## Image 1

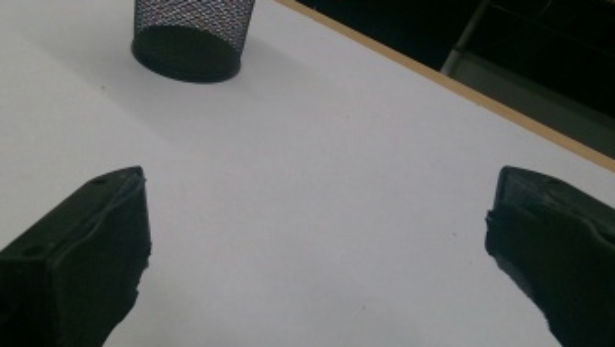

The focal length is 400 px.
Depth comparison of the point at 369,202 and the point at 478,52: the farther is the point at 478,52.
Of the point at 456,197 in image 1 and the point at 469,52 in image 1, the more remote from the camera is the point at 469,52 in image 1.
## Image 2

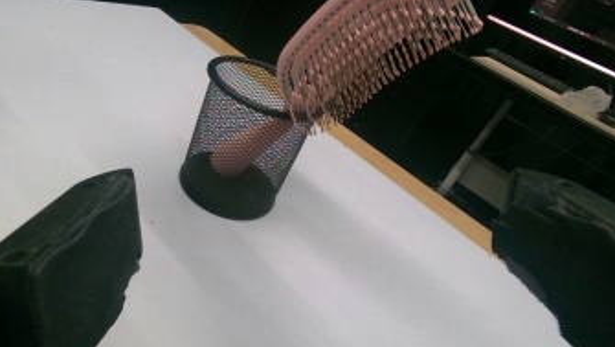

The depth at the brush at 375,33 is 207 mm.
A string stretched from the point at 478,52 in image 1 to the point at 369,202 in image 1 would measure 1584 mm.
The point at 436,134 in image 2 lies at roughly 1710 mm from the camera.
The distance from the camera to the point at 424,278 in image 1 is 203 mm.
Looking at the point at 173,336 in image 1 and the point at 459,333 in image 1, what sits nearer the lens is the point at 173,336 in image 1.
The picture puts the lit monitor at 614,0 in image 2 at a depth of 1283 mm.
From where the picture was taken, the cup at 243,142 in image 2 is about 271 mm away.
